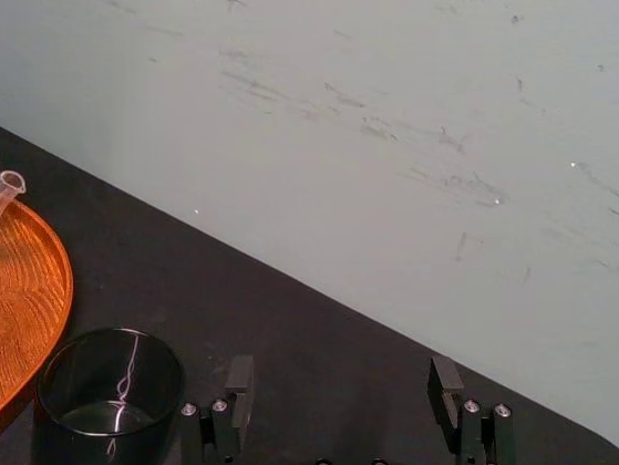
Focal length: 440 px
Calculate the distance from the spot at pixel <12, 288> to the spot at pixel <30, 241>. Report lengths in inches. Straight line: 2.3in.
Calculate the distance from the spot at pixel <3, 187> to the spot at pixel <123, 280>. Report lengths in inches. Straight line: 4.7in.
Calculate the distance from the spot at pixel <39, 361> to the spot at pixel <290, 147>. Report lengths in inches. Straight line: 10.4in.
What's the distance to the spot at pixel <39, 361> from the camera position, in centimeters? 25.3cm, roughly.
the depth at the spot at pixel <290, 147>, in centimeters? Its depth is about 41.7cm.
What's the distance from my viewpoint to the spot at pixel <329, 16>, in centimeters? About 36.2cm.
